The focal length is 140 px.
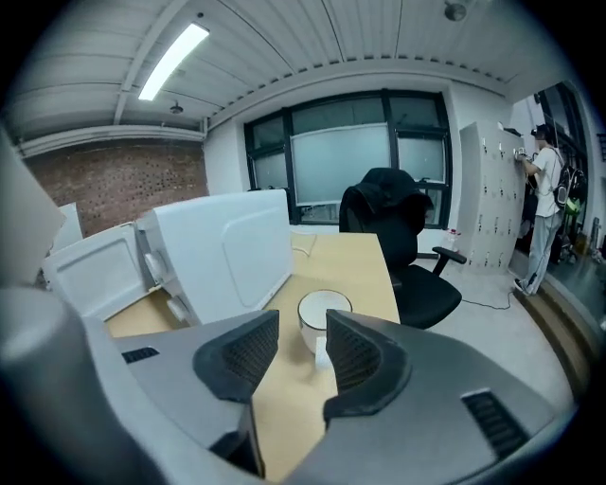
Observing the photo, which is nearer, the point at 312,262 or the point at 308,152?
the point at 312,262

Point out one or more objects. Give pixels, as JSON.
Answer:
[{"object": "cup", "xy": [320, 316]}]

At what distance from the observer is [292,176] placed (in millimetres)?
2543

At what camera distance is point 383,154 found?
1874 millimetres

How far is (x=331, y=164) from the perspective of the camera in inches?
88.66

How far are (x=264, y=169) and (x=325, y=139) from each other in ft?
4.389

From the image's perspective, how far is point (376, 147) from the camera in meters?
1.877

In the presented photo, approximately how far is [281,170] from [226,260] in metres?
2.827

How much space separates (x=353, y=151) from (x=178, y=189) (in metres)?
3.502

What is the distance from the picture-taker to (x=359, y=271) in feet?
1.445

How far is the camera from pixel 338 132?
2.010m

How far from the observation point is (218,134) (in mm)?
2464

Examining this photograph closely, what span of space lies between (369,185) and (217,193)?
132.26 inches

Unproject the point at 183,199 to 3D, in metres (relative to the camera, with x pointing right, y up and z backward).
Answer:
(-2.518, 0.946, -2.546)

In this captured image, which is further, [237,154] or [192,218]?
[237,154]

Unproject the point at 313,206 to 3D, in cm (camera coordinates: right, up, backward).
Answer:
(28.2, 69.5, -270.9)

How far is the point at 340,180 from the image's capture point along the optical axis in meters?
2.305

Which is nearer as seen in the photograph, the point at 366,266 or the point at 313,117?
the point at 366,266
